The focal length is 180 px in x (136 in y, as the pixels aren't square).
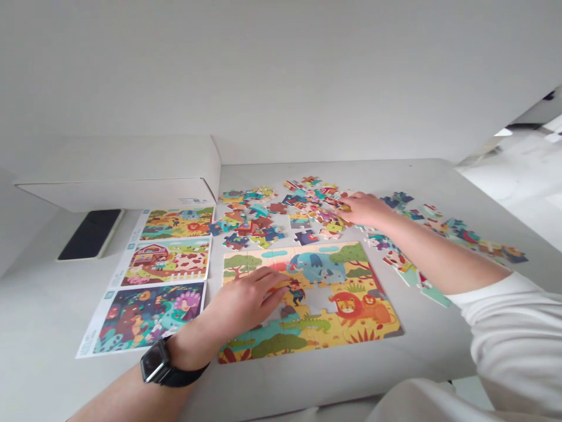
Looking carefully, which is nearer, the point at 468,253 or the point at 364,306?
the point at 468,253

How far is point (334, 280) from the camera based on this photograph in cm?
37.1

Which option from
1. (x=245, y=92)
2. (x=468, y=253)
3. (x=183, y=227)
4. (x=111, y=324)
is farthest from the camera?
(x=245, y=92)

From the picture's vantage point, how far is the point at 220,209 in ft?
1.626

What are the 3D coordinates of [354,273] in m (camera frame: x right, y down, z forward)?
(0.156, 0.177, 0.381)

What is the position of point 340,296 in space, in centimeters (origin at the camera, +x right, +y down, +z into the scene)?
(11.8, 22.2, 34.9)

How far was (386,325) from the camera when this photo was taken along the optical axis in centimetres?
31.6

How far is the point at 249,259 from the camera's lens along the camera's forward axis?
1.301 feet

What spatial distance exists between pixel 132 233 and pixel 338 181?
0.588m

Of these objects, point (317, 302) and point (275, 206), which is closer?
point (317, 302)

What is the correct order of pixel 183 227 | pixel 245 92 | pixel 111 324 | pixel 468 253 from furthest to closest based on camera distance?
pixel 245 92 → pixel 183 227 → pixel 111 324 → pixel 468 253

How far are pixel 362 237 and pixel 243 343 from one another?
36.6 centimetres

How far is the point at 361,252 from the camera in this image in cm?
41.7

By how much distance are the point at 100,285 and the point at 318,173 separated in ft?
2.143

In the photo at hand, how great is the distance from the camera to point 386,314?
32.8 cm

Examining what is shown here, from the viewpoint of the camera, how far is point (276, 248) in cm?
41.8

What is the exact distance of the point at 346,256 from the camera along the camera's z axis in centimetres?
40.9

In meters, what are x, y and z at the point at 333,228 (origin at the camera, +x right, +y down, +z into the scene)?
(0.133, 0.058, 0.461)

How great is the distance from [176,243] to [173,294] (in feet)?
0.465

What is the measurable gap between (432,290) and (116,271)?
2.153ft

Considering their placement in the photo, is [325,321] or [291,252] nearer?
[325,321]

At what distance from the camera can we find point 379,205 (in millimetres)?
392

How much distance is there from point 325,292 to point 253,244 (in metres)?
0.201
